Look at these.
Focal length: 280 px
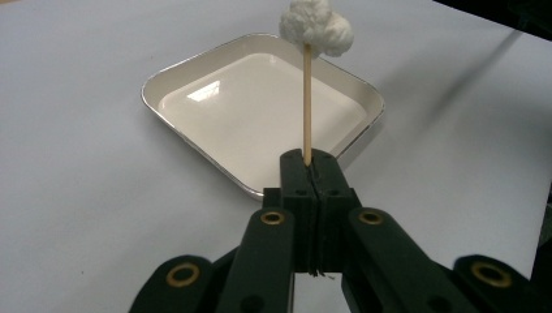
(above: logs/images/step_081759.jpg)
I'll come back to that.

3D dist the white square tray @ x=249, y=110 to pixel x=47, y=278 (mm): 161
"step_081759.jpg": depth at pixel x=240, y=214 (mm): 171
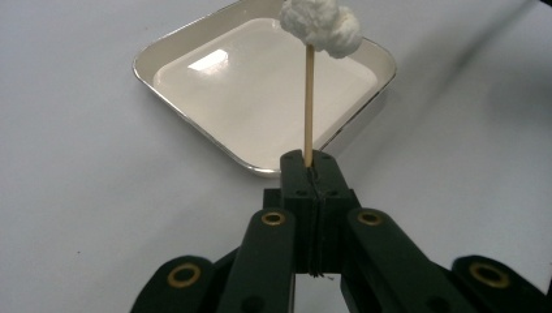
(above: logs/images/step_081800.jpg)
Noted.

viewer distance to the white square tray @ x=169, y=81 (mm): 209
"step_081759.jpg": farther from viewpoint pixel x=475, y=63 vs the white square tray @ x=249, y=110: pixel x=475, y=63
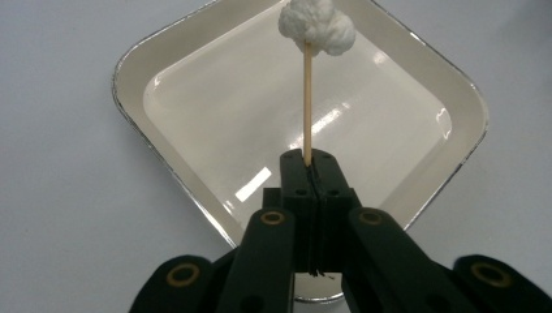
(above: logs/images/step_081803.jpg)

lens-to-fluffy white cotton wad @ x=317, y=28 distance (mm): 99
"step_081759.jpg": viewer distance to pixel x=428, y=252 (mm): 169
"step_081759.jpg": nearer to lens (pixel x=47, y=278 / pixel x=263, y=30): pixel x=47, y=278
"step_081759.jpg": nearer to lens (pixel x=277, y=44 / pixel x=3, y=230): pixel x=3, y=230
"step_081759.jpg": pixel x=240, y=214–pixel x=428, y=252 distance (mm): 116
